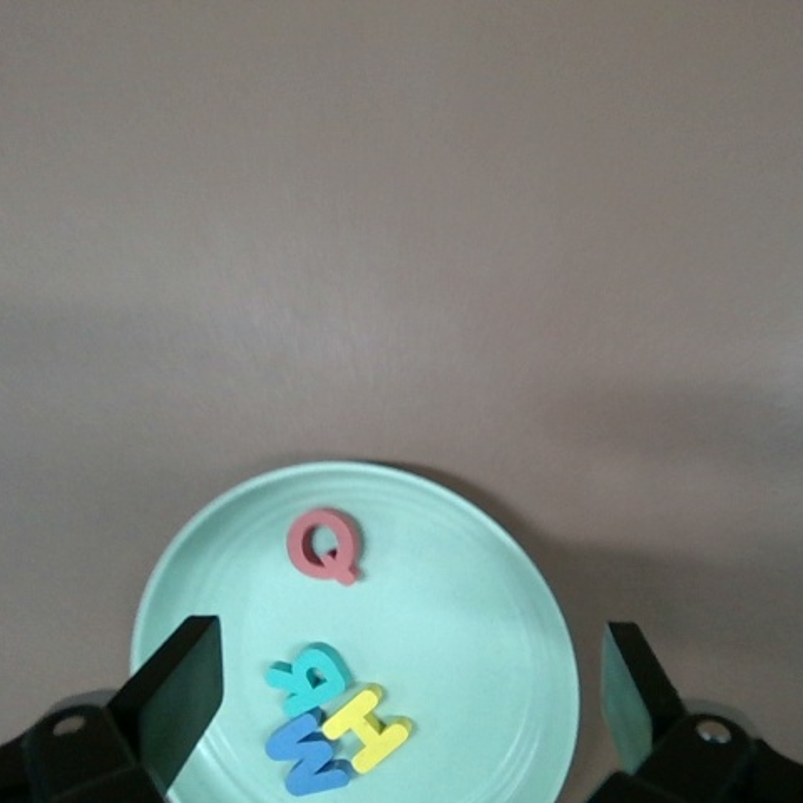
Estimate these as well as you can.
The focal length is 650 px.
Should the arm shift up or down, in the image from its camera, to be aimed at the blue letter seen at (311, 758)?
(A) down (B) up
A
Is the teal letter seen at (313, 678) higher or lower than the gripper's aim point in the wrist camera, and by what distance?
(A) down: 7.5 centimetres (B) up: 7.5 centimetres
A
What's the depth of the blue letter seen at (311, 758) in this frame?
(A) 17.7 centimetres (B) 30.0 centimetres
B
The teal letter seen at (313, 678) is on the left or the right of the end effector?
(A) left (B) right
A
